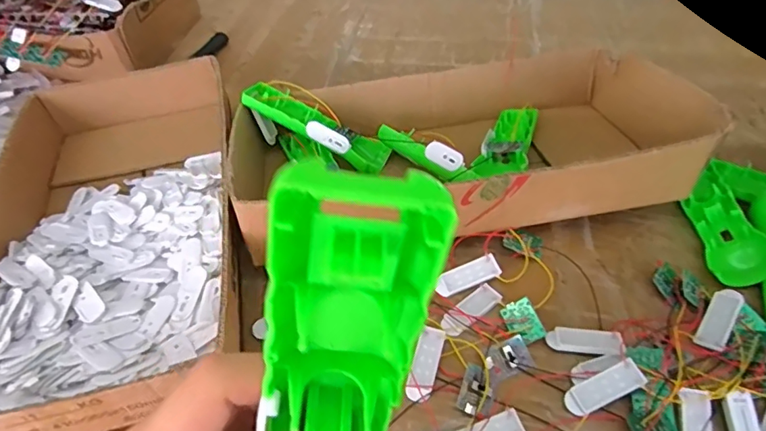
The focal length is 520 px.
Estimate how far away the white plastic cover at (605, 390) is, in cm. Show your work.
Edge pixels: (566, 408), (640, 369)
Actual size ~ 6.1 cm
Apparent size = sqrt((640 - 566)**2 + (408 - 369)**2) = 84 px
Distance = focal length * actual size / apparent size = 520 * 6.1 / 84 = 37.8 cm
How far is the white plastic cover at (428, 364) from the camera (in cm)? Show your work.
Edge pixels: (434, 327), (414, 402)
Actual size ~ 6.0 cm
Apparent size = sqrt((434 - 414)**2 + (402 - 327)**2) = 78 px
Distance = focal length * actual size / apparent size = 520 * 6.0 / 78 = 40.0 cm
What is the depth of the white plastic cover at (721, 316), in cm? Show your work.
Edge pixels: (732, 289), (706, 348)
Actual size ~ 5.2 cm
Apparent size = sqrt((732 - 706)**2 + (348 - 289)**2) = 64 px
Distance = focal length * actual size / apparent size = 520 * 5.2 / 64 = 42.2 cm
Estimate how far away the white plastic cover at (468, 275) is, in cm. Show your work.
Edge pixels: (435, 290), (497, 263)
Actual size ~ 5.9 cm
Apparent size = sqrt((497 - 435)**2 + (290 - 263)**2) = 68 px
Distance = focal length * actual size / apparent size = 520 * 5.9 / 68 = 45.1 cm
